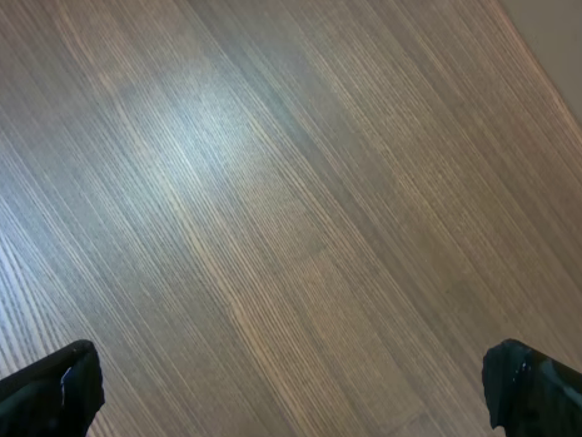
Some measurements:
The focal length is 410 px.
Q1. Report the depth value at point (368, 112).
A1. 37.7 cm

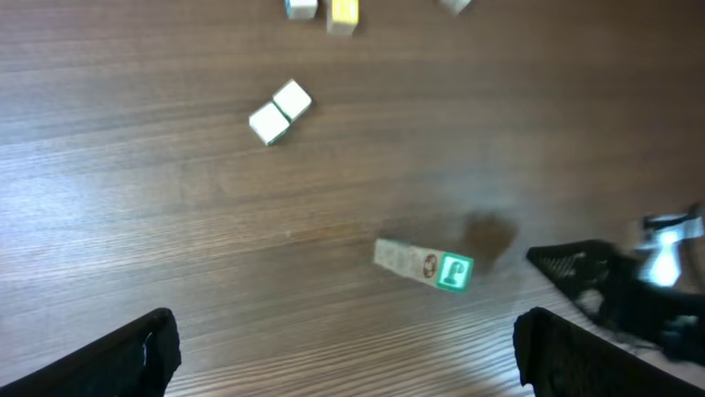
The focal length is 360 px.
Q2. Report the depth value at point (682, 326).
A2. 30.5 cm

